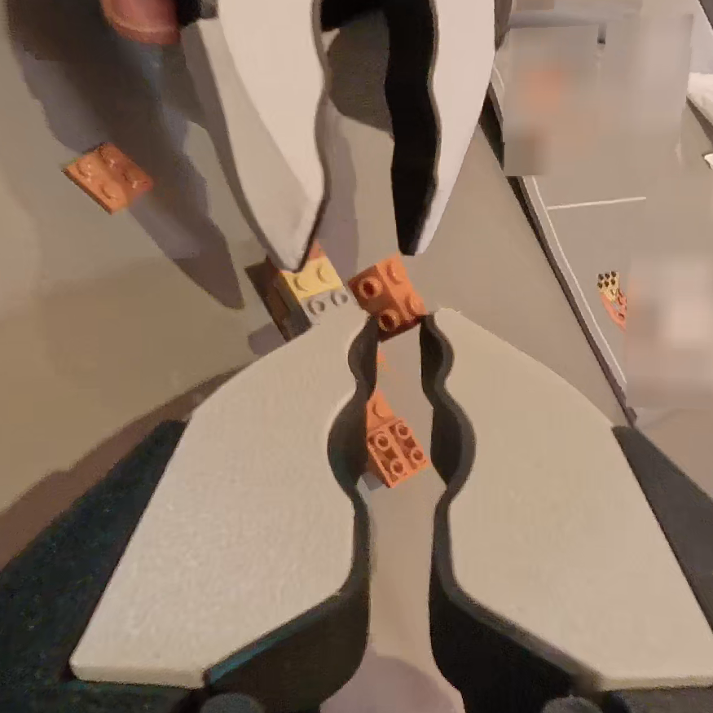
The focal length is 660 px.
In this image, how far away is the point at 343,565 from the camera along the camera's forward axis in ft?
0.243

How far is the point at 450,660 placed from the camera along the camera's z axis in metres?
0.075

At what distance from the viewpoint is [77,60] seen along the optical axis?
19.7 centimetres

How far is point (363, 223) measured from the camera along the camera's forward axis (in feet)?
0.732

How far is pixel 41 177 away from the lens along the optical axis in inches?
6.99

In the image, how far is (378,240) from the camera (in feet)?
0.732
